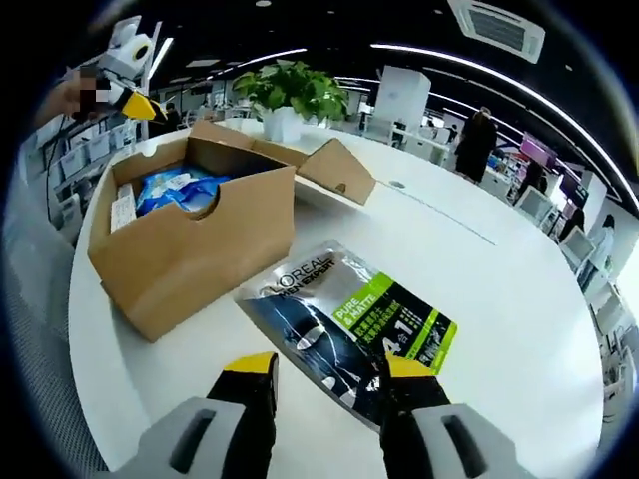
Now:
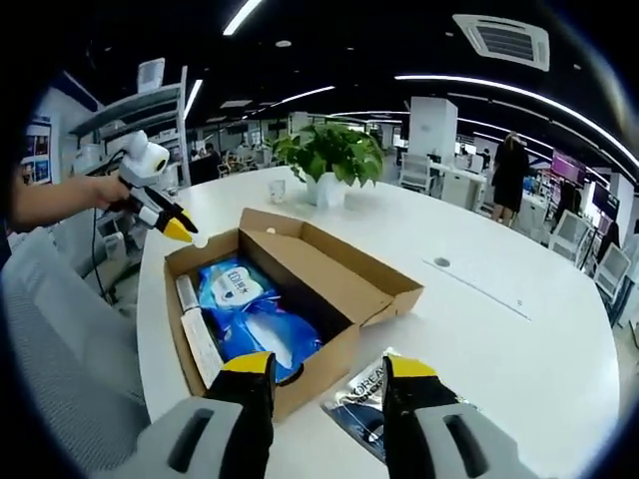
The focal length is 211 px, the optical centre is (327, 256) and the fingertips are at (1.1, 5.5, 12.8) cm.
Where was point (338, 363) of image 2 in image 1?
[266, 240]
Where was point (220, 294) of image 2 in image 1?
[158, 193]
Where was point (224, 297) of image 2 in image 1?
[161, 193]
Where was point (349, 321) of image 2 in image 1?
[284, 164]
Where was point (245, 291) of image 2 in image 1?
[183, 184]
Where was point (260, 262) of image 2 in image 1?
[204, 164]
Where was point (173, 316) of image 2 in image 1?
[103, 207]
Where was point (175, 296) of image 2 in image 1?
[113, 196]
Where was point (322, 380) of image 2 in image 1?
[242, 252]
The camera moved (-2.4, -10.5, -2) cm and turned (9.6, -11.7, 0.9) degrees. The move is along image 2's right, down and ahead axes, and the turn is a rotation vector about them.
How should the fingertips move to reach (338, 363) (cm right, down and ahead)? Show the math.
In image 1: (266, 240)
Lens distortion: too large to triangulate
Depth by eye ≈ 19.3 cm
Right of the camera ≈ 1.1 cm
Down from the camera ≈ 10.7 cm
From the fingertips = (right, down, depth) − fingertips = (1.1, 10.7, 19.3) − (1.1, 5.5, 12.8) = (0.0, 5.2, 6.5) cm
Between the fingers? no
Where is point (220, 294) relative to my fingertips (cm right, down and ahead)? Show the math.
In image 1: (158, 193)
Lens distortion: too large to triangulate
Depth by eye ≈ 29.5 cm
Right of the camera ≈ -16.7 cm
Down from the camera ≈ 5.9 cm
From the fingertips = (right, down, depth) − fingertips = (-16.7, 5.9, 29.5) − (1.1, 5.5, 12.8) = (-17.8, 0.4, 16.7) cm
Between the fingers? no
